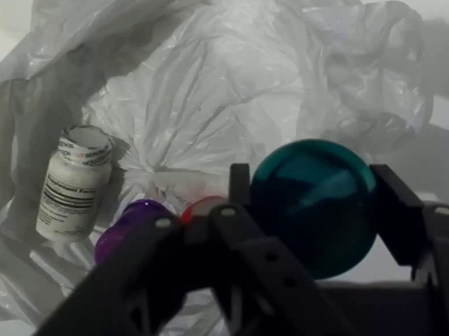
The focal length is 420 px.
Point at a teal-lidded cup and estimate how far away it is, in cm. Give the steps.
Location: (316, 198)
Endpoints: (269, 154), (370, 249)
Span in the image = sqrt((370 - 269)^2 + (249 - 154)^2) = 139 px
Physical span ≈ 5.1 cm
Distance from the camera = focal length * physical span / span in the image = 420 * 5.1 / 139 = 15.4 cm
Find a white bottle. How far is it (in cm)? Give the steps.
Location: (70, 192)
Endpoints: (55, 241), (94, 126)
Span in the image = sqrt((94 - 55)^2 + (241 - 126)^2) = 121 px
Physical span ≈ 9.1 cm
Distance from the camera = focal length * physical span / span in the image = 420 * 9.1 / 121 = 31.6 cm
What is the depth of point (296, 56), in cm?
29.4
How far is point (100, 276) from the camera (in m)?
0.096
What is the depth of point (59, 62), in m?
0.316
